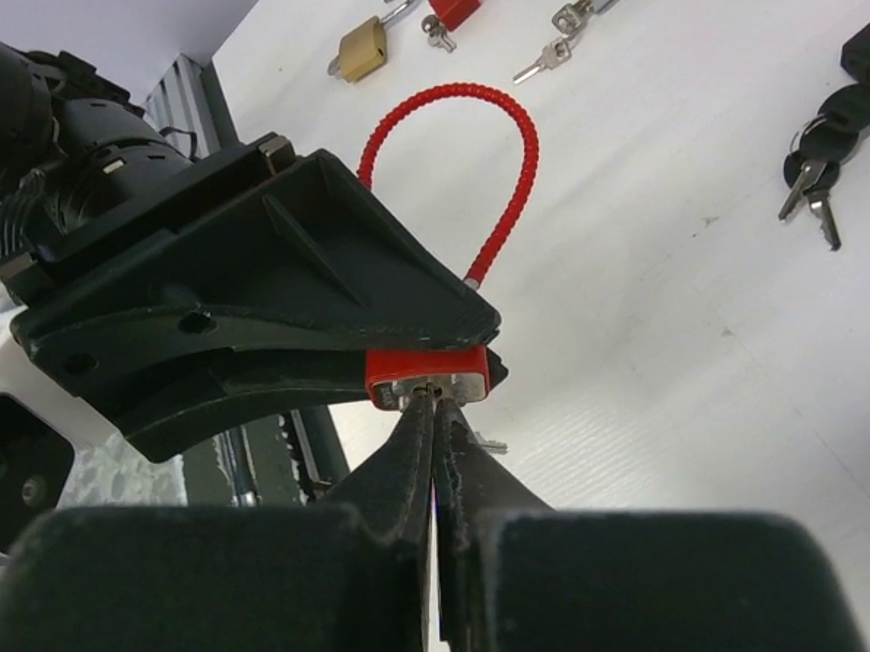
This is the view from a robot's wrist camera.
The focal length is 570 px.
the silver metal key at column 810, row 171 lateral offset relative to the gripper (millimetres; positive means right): +173
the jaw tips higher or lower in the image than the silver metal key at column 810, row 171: lower
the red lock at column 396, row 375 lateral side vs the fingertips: left
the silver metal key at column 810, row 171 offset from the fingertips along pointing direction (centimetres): 14.8
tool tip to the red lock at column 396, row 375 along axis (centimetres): 0.8
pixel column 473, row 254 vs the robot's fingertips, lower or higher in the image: higher
